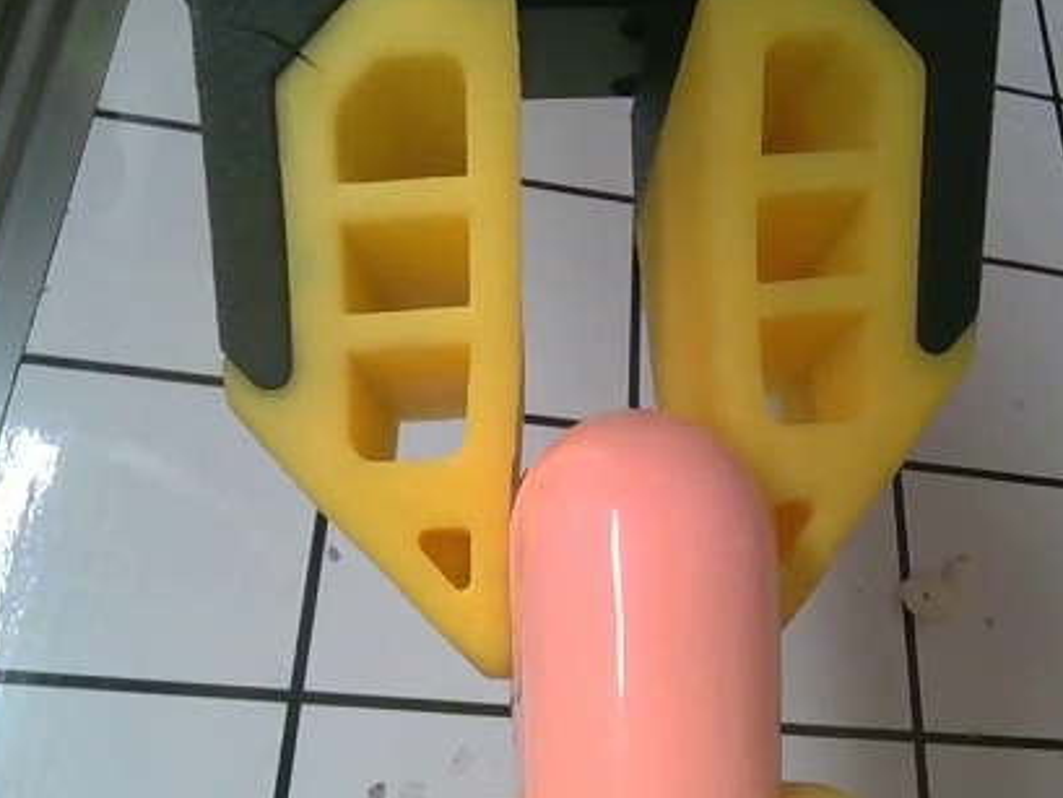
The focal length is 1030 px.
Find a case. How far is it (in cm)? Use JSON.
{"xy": [643, 677], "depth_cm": 7.5}
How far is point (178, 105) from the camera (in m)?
0.37
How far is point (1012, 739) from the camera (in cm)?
34.9
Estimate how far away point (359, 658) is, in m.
0.31
